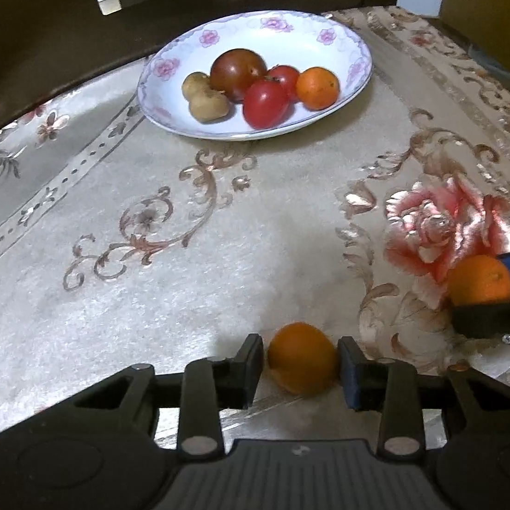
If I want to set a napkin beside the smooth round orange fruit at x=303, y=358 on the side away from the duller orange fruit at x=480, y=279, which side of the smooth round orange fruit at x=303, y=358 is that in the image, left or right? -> left
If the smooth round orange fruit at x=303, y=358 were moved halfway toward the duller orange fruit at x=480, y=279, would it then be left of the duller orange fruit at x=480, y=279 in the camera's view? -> yes
